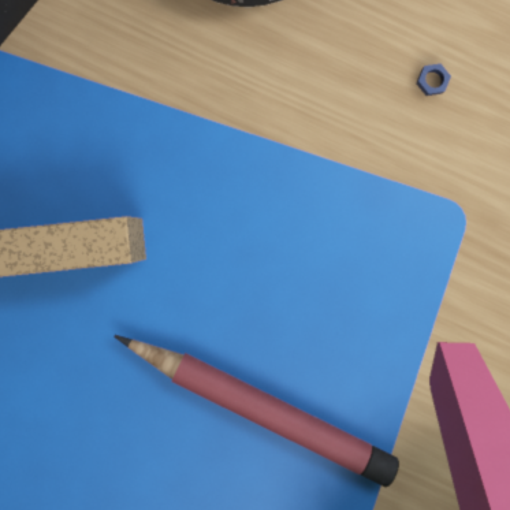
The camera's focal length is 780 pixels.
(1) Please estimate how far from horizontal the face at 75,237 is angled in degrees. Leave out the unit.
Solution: 0
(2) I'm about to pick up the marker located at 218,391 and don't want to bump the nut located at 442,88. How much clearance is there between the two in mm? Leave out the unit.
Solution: 153
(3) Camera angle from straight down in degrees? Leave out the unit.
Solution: 2
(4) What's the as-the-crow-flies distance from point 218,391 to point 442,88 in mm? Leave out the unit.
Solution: 168
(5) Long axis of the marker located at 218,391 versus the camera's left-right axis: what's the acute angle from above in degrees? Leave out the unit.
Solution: 26
